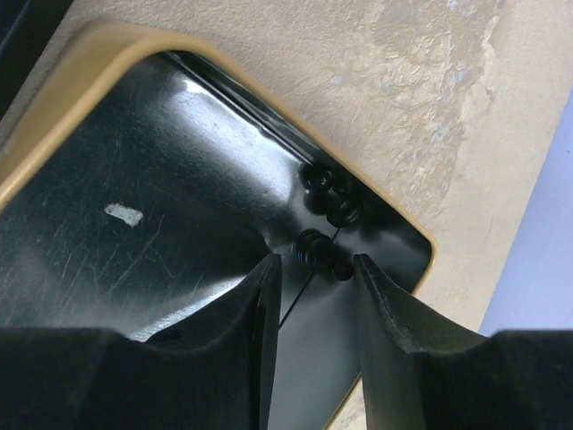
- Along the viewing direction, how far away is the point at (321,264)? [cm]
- 15.6 centimeters
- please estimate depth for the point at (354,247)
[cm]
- 15.8 centimeters
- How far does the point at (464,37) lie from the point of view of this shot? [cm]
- 16.8 centimeters
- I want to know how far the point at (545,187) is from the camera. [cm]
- 30.6 centimeters
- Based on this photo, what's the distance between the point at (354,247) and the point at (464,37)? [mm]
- 107 millimeters
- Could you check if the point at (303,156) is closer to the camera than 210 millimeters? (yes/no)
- yes
